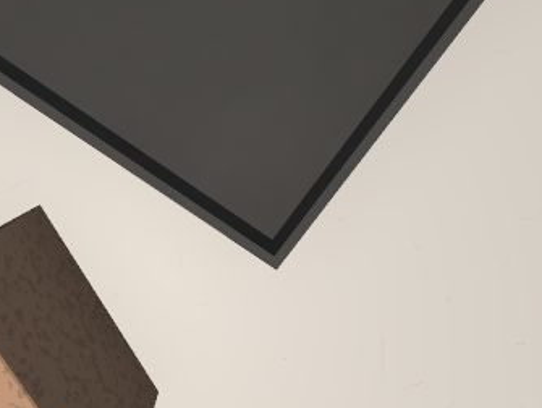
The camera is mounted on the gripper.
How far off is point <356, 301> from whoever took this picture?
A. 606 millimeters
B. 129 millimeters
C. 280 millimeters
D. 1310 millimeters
C. 280 millimeters
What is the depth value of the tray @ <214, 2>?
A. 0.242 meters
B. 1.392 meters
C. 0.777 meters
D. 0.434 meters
A. 0.242 meters
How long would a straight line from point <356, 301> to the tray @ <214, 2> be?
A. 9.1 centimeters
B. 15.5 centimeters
B. 15.5 centimeters
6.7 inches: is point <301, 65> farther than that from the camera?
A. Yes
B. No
A. Yes
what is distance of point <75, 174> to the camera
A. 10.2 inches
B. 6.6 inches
A. 10.2 inches
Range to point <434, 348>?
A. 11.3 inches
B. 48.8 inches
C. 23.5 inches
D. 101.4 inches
A. 11.3 inches
